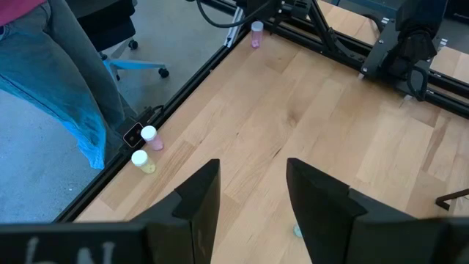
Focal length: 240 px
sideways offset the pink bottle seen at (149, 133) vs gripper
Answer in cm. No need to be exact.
Left: 16 cm.
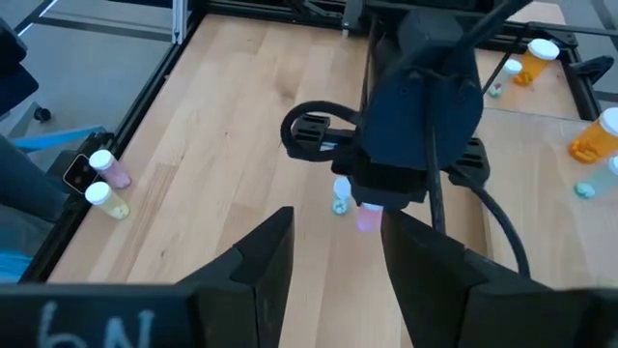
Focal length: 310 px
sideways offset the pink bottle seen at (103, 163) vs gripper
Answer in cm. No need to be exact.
Left: 27 cm.
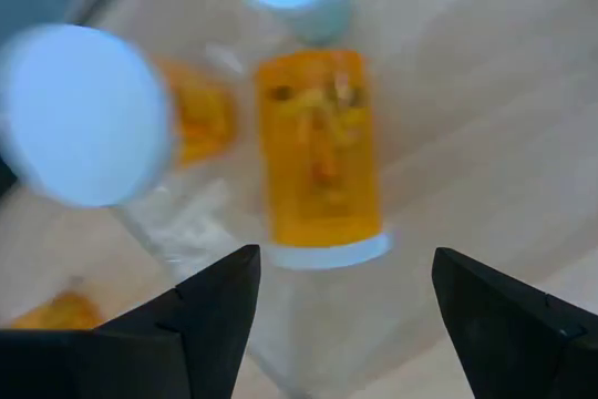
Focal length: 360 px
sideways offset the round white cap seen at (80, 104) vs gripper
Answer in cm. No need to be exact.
Left: 7 cm.
